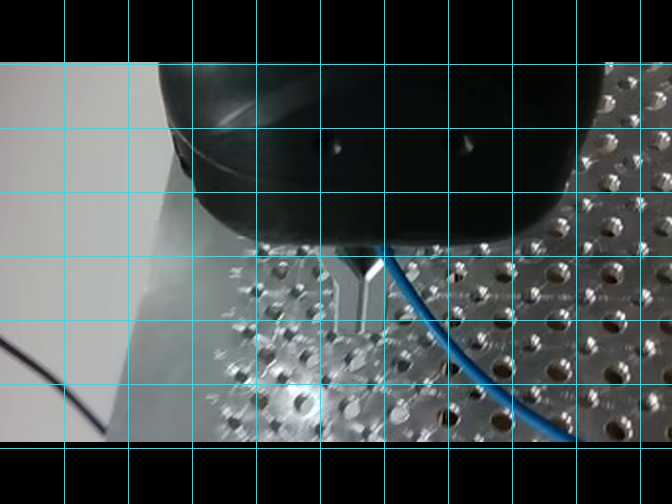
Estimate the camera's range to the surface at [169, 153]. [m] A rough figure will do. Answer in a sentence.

It's 0.33 metres away.

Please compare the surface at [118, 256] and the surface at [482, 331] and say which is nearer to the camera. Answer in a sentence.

I'd say the surface at [482, 331].

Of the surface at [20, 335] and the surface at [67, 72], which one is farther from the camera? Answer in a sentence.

The farther one is the surface at [67, 72].

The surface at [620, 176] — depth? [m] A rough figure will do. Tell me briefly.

0.26 metres.

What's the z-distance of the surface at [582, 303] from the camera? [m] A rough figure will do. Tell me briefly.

About 0.24 metres.

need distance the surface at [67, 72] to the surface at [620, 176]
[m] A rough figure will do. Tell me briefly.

~0.33 metres

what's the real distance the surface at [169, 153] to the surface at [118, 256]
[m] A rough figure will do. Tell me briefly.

About 0.06 metres apart.

